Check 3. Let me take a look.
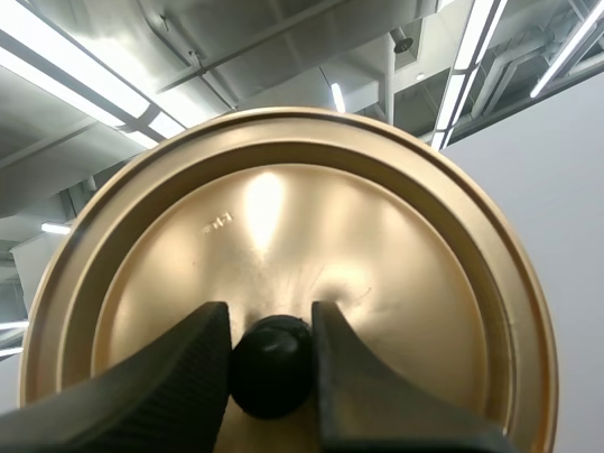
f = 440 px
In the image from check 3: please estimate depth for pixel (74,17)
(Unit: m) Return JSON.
{"value_m": 1.71}
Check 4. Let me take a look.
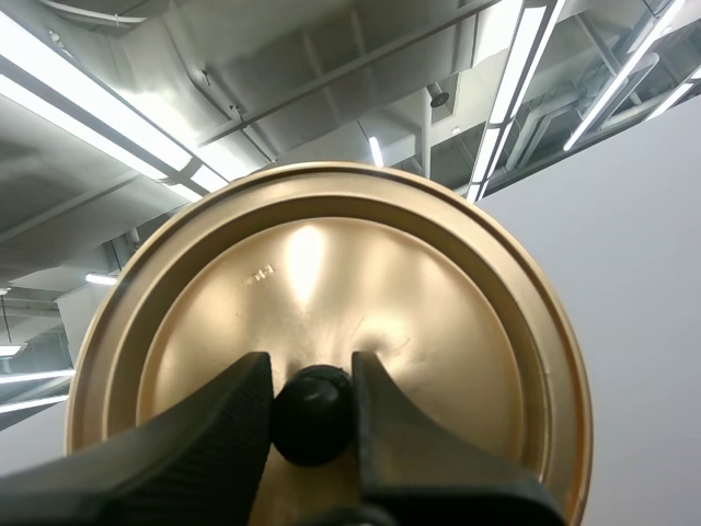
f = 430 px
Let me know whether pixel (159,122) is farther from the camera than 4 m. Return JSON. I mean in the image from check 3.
{"value": false}
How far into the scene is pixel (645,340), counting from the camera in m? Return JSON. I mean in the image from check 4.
{"value_m": 0.36}
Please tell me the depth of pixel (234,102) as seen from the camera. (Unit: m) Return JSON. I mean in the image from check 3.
{"value_m": 2.41}
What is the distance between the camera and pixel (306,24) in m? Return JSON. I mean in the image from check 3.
{"value_m": 2.01}
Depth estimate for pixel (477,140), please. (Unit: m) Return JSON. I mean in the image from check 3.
{"value_m": 0.40}
